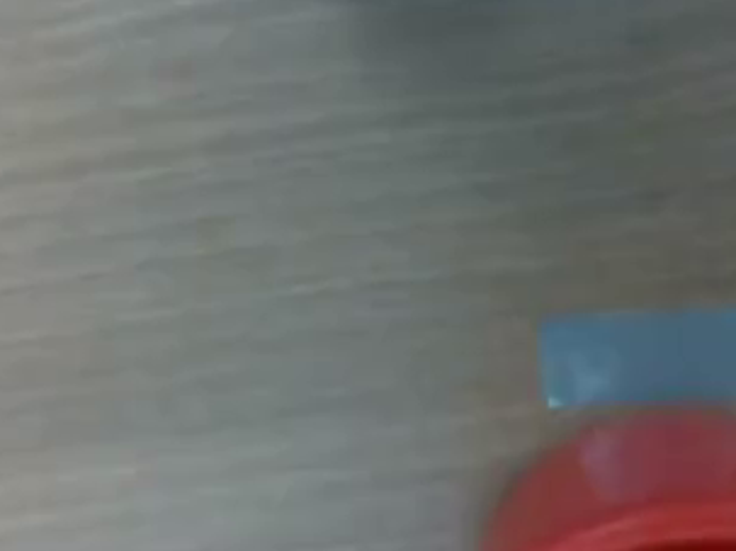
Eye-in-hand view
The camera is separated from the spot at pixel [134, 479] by 0.296 meters.
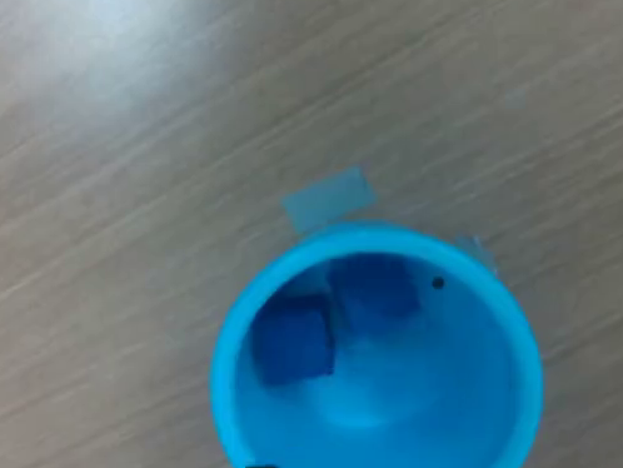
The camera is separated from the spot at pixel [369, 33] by 0.284 meters.
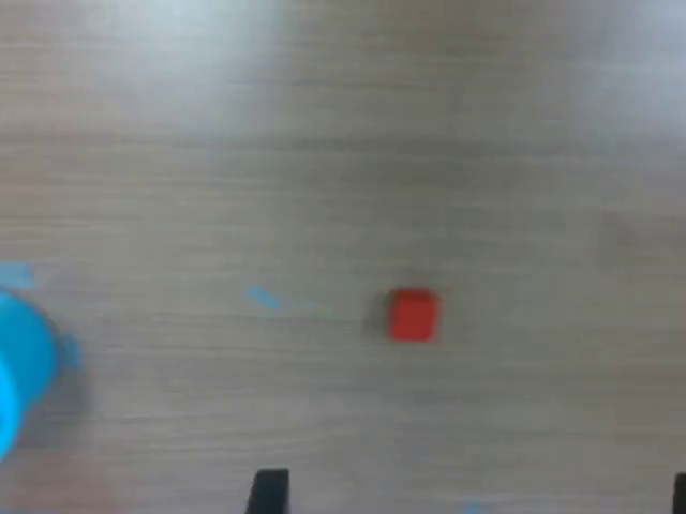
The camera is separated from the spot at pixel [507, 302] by 0.416 meters.
